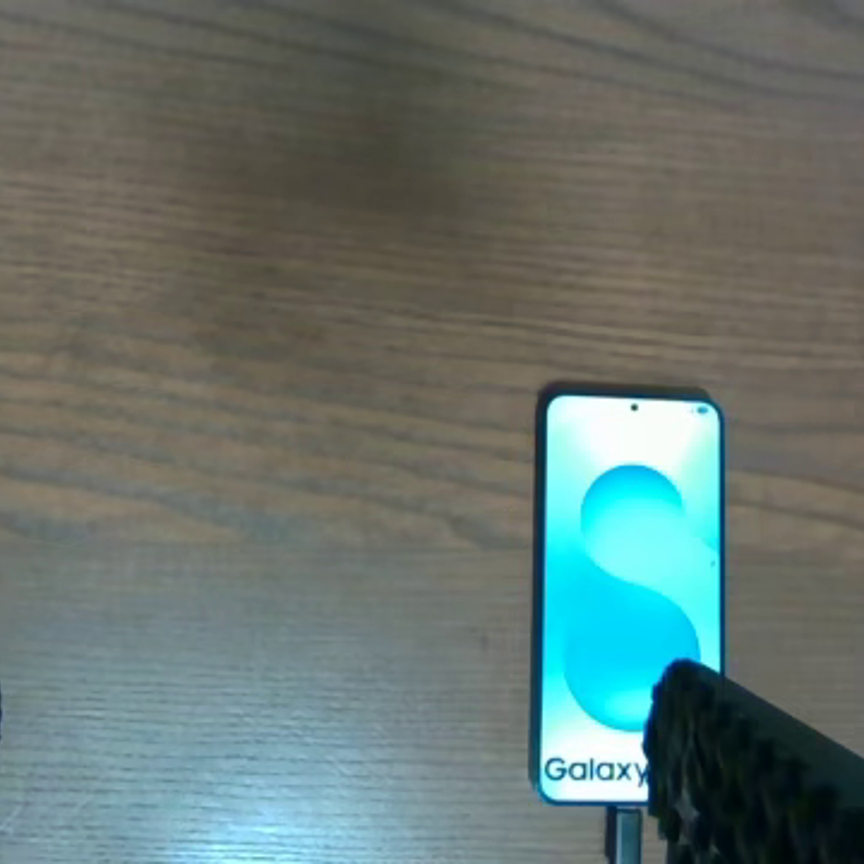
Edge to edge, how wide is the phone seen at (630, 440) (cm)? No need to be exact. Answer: The true width of the phone seen at (630, 440) is 7 cm.
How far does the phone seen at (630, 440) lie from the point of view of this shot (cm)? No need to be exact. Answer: Seen from the camera, the phone seen at (630, 440) lies at a depth of 31 cm.
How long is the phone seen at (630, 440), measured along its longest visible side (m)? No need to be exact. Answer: At its longest, the phone seen at (630, 440) measures roughly 0.16 m.
